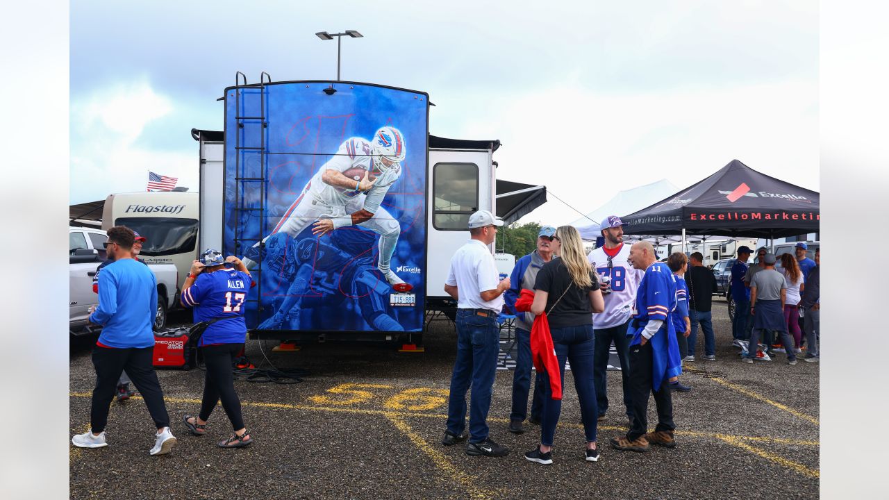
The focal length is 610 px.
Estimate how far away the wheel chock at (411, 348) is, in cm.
860.2
